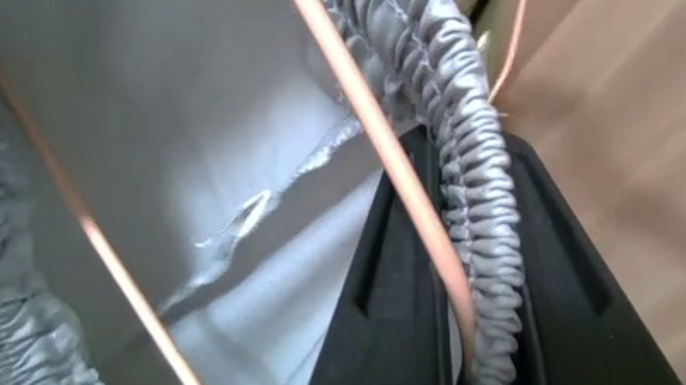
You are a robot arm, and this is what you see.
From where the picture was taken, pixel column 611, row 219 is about 26.8 inches away.
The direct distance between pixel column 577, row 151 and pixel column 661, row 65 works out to 5.7 inches.
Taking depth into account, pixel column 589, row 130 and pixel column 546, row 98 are 2.7 inches apart.
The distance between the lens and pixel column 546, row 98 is 26.6 inches.
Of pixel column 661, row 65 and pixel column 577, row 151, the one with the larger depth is pixel column 577, row 151.
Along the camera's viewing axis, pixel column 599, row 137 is 25.6 inches out.
